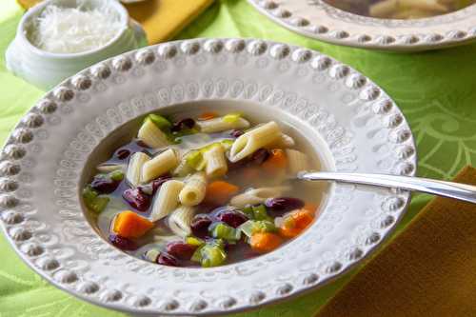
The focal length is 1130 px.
width (the penne pasta at pixel (258, 195)) - 0.3 inches.
required jaw opening for the red kidney bean at pixel (283, 204) - 0.3 inches.
the penne pasta at pixel (258, 195) measured length - 1.3 inches.
the green vegetable piece at pixel (257, 227) z distance from camera - 23.6 inches.
longest extent of the green vegetable piece at pixel (257, 227) - 0.8 inches.
depth of the red kidney bean at pixel (283, 204) - 24.3 inches.
